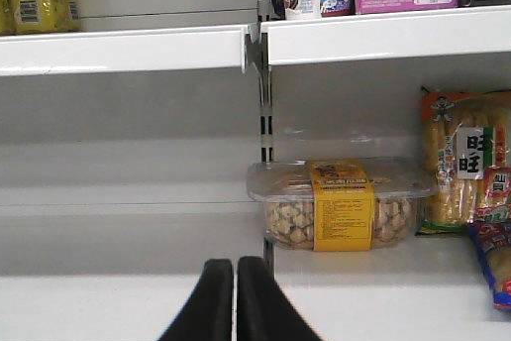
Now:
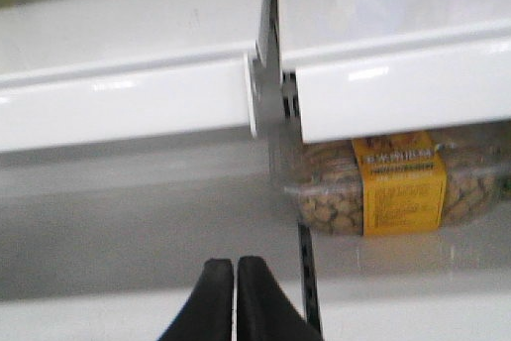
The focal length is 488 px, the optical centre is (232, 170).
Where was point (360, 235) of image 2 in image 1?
[312, 250]
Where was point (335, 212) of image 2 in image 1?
[293, 225]
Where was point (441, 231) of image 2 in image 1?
[372, 251]
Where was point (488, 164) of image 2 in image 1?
[405, 191]
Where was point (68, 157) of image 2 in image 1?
[83, 183]
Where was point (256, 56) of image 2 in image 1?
[248, 33]
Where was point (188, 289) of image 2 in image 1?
[171, 274]
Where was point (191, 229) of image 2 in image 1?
[177, 241]
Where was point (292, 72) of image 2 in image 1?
[264, 37]
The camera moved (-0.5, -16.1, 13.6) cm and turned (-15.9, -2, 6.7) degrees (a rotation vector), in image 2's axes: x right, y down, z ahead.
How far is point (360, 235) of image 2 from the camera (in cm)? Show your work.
Same point in image 1: (312, 250)
Lens distortion: small
With the camera's turn undone = (312, 250) rotated by (15.9, 2, -6.7) degrees = (330, 103)
Shift in y = 103 − 235 = -132 px
Pixels from centre = 103 − 170 = -67 px
Depth = (focal length × move down − pixels from centre × move ahead) / shift = (488 × (-16.1) − (-67) × 13.6) / (-132) = (-7856.8 − (-911.2)) / (-132) = -6945.6 / (-132) = 52.6 cm
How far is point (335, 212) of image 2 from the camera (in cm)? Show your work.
Same point in image 1: (293, 225)
Lens distortion: small
With the camera's turn undone = (293, 225) rotated by (15.9, 2, -6.7) degrees = (309, 80)
Shift in y = 80 − 212 = -132 px
Pixels from centre = 80 − 170 = -90 px
Depth = (focal length × move down − pixels from centre × move ahead) / shift = (488 × (-16.1) − (-90) × 13.6) / (-132) = (-7856.8 − (-1224)) / (-132) = -6632.8 / (-132) = 50.2 cm
